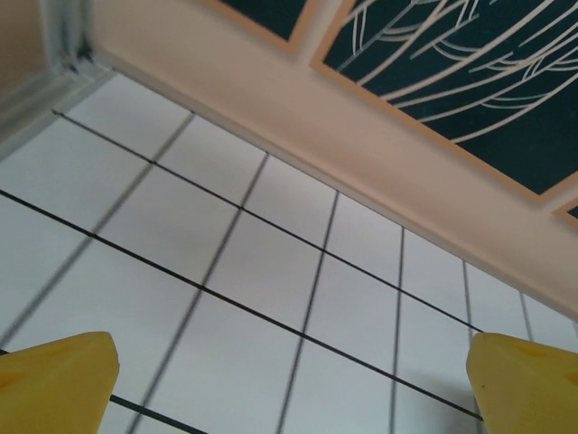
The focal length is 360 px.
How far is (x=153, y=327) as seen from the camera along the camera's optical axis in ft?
0.897

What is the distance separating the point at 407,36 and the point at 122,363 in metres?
0.379

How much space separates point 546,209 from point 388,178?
0.196m

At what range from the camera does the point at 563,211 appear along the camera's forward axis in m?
0.435

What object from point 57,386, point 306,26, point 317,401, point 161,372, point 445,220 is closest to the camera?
point 57,386

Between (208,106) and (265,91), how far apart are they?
75 mm

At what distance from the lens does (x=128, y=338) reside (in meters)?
0.262

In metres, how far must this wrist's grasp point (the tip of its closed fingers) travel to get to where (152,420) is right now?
0.201

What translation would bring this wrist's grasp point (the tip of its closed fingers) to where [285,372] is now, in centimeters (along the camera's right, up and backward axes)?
(-0.3, -9.3, -20.3)

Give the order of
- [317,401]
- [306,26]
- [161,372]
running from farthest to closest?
[306,26] → [317,401] → [161,372]

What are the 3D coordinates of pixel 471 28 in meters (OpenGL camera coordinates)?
(0.172, 0.177, -0.329)

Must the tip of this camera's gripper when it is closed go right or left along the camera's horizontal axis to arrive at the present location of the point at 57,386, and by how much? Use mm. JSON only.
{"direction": "left", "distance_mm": 48}

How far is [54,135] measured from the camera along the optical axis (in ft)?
1.085

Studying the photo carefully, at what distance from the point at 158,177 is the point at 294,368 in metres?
0.220

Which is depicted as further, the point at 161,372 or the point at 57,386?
the point at 161,372

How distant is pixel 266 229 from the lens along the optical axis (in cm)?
37.3

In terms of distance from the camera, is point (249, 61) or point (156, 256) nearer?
point (156, 256)

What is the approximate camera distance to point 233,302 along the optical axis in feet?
1.025

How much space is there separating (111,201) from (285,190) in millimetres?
185

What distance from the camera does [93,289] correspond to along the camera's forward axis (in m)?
0.271

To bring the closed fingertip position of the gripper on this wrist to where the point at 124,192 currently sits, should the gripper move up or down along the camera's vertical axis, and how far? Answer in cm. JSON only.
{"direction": "up", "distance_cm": 5.9}

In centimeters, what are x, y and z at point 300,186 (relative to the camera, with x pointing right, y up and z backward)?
(1.6, 3.9, -43.0)

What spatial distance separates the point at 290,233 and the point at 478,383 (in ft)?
0.982

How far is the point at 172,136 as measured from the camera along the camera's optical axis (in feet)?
1.281

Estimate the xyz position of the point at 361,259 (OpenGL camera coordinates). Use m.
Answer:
(0.084, -0.045, -0.405)

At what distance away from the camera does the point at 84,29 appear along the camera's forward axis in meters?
0.415
